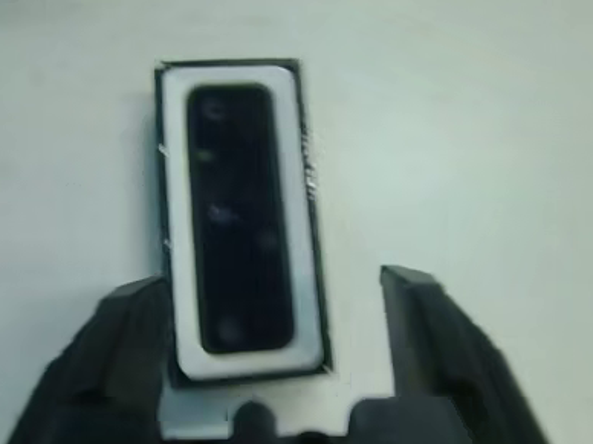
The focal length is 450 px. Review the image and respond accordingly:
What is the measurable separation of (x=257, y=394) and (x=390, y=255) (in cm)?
6.9

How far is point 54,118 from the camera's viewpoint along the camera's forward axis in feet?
0.544

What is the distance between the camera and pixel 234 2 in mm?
194

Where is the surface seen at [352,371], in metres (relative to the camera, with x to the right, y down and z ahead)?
(0.019, 0.051, 0.150)

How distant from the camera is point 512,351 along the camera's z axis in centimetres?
16.1

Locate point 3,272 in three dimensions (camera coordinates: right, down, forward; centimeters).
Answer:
(-9.7, 1.6, 14.4)

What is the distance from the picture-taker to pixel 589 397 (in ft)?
0.524

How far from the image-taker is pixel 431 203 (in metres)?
0.177

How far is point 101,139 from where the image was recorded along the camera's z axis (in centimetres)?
16.6

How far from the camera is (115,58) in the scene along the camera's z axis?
17.8 cm

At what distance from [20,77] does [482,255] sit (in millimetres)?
181

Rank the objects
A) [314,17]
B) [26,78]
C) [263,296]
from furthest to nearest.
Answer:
[314,17], [26,78], [263,296]

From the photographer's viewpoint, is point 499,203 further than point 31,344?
Yes

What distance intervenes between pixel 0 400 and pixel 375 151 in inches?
6.12

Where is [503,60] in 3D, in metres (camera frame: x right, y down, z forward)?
(0.084, -0.064, 0.204)

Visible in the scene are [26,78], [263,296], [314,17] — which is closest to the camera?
[263,296]

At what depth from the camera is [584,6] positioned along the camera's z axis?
22.0 cm

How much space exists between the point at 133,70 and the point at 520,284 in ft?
0.536

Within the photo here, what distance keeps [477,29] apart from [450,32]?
0.012 metres

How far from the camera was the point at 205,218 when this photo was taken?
0.140 meters

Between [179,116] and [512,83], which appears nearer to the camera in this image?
[179,116]

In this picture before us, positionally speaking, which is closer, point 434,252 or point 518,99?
point 434,252
